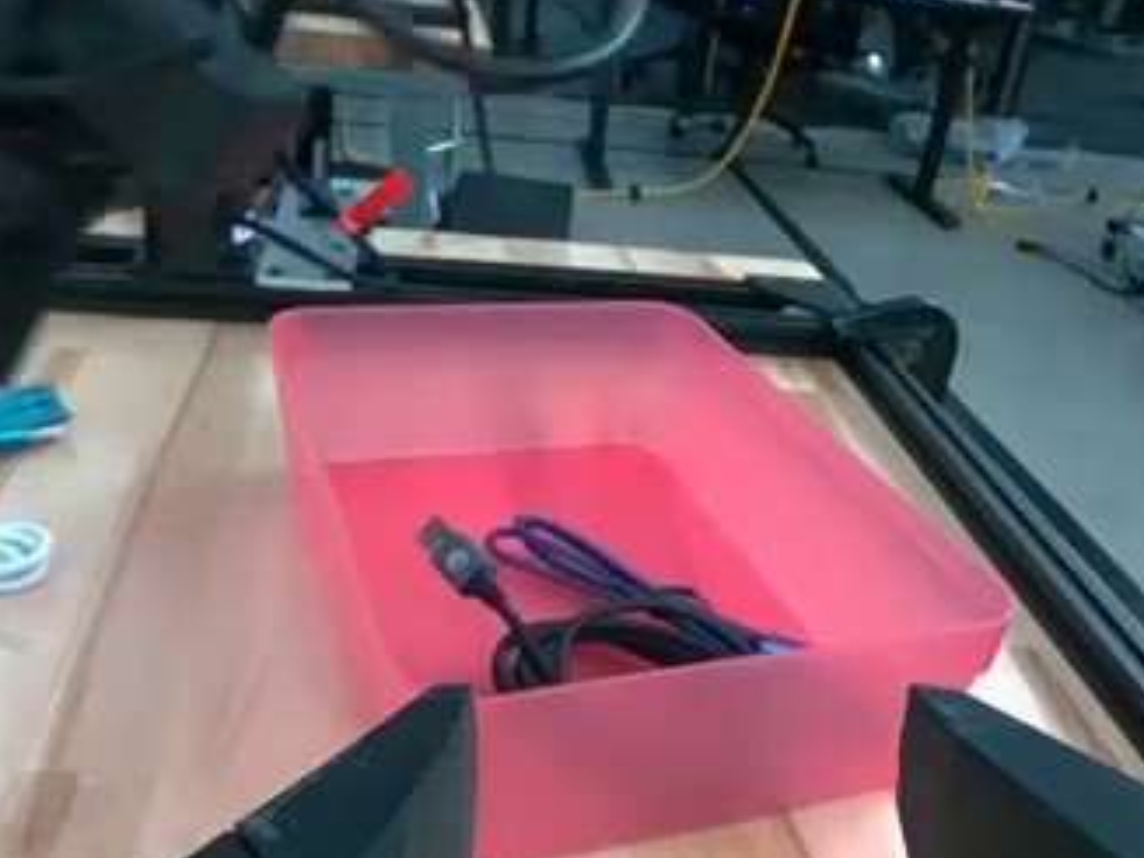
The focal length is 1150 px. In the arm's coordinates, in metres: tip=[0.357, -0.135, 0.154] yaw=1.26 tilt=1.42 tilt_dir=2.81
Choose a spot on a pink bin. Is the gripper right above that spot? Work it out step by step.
Pink bin: at (582, 414)
Going straight down, the gripper lands: below the image
Error right in the image ≈ -0.007 m
Error up in the image ≈ 0.412 m
Image right, in the arm's axes = (cos(yaw), sin(yaw)) = (cos(1.26), sin(1.26)) = (0.306, 0.952)
Image up, in the arm's axes = (-sin(yaw), cos(yaw)) = (-0.952, 0.306)
Move = error right × image right + error up × image up = -0.007 × (0.306, 0.952) + 0.412 × (-0.952, 0.306) = (-0.394, 0.119) m
New position = tip + move = (0.357, -0.135) + (-0.394, 0.119) = (-0.037, -0.016) m
Distance to move = √((-0.394)² + 0.119²) = 0.412 m
Lined up (within 0.02 m)? 0.412 ≥ 0.02, so no
